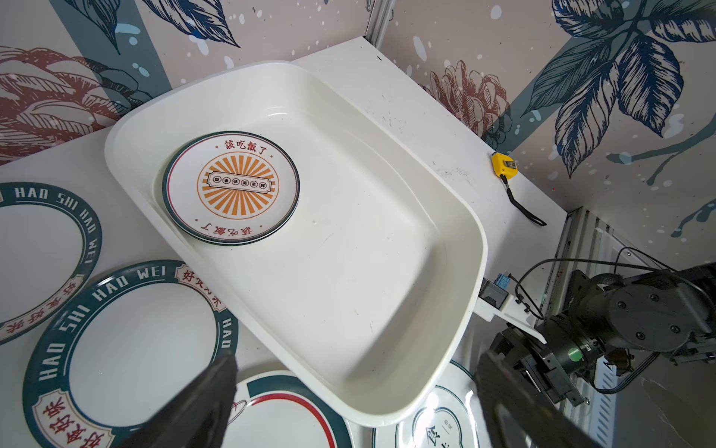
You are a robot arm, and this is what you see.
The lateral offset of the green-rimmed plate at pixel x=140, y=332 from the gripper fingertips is 24 centimeters left.
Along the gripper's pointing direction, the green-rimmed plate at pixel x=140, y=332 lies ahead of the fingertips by 13 centimeters.
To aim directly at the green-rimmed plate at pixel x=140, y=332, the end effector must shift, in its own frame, down.
